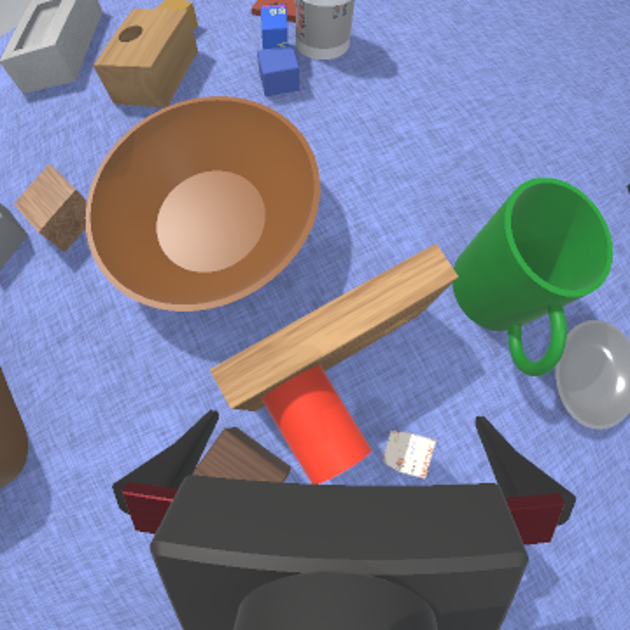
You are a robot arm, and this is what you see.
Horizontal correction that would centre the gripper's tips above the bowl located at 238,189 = 17.4 cm
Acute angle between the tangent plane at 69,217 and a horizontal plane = 90 degrees
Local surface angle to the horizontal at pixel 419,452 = 1 degree
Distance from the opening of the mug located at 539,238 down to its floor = 10.0 cm
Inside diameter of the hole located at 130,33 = 2.3 cm
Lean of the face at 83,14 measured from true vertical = 0 degrees
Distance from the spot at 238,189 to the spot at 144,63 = 13.9 cm
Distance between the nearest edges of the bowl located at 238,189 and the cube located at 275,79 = 5.2 cm
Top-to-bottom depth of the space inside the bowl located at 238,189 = 4.5 cm
